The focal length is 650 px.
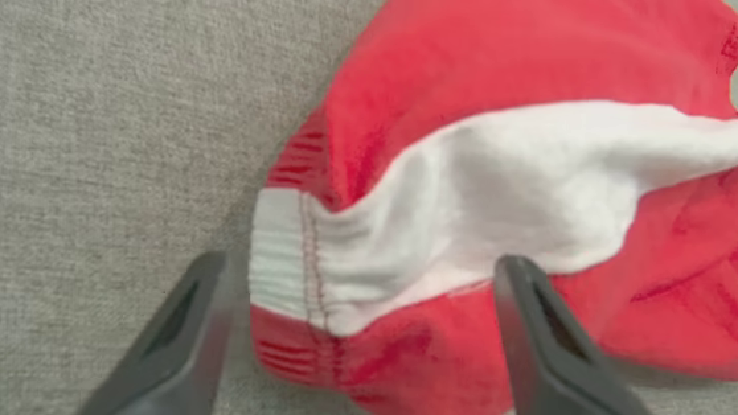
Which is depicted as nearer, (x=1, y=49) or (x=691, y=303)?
(x=1, y=49)

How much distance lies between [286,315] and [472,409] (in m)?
0.04

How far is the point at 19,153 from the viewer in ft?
0.41

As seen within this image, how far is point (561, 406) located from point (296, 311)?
0.05m

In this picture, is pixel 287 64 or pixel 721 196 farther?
pixel 721 196

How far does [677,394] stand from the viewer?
21.3 centimetres

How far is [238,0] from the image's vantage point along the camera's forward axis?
176mm

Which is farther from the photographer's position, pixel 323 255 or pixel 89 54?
pixel 89 54

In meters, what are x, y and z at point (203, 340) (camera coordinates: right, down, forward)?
(-0.022, 0.018, 0.084)

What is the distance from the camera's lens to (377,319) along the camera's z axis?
112 millimetres

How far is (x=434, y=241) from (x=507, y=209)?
0.01m

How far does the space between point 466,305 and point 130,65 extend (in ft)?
0.31

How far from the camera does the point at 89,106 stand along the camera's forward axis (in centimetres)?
13.7

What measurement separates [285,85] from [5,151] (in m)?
0.07

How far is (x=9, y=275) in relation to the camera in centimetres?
11.5

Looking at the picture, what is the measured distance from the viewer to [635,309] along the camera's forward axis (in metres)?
0.17

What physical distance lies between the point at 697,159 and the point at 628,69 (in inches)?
1.19

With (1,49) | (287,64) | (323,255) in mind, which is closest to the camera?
(323,255)

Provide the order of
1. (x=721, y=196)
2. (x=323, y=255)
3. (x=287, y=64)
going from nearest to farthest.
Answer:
(x=323, y=255), (x=287, y=64), (x=721, y=196)

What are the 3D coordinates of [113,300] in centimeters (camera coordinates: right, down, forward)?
(-5.0, 1.8, 12.3)

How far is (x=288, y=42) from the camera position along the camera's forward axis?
179mm

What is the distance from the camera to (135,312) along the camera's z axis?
0.12 metres

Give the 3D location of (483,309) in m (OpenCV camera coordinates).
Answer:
(0.021, 0.019, 0.121)
